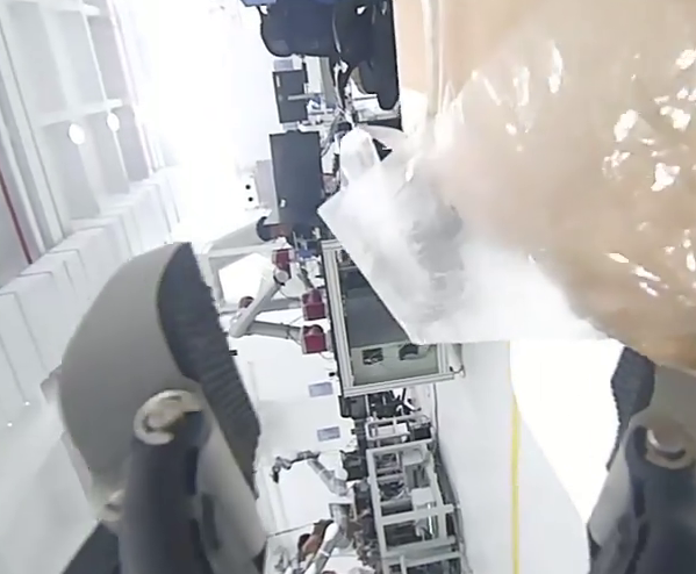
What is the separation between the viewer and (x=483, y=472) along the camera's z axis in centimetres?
373.0

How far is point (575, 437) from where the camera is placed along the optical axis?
54.2 centimetres

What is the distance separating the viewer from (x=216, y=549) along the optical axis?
78mm

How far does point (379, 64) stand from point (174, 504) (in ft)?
12.147

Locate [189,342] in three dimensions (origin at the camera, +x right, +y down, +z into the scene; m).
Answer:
(-0.027, 0.010, 0.100)

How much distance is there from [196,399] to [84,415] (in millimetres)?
17

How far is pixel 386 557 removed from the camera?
15.824 feet

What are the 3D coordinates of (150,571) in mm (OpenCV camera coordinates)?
(-25, 36, 73)

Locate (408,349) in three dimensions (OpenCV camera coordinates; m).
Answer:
(0.459, 0.470, 4.186)

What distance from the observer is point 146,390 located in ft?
0.304

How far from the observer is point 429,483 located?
5.236 meters

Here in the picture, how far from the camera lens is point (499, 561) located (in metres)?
3.687

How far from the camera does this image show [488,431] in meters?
3.502

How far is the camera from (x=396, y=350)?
13.724 ft
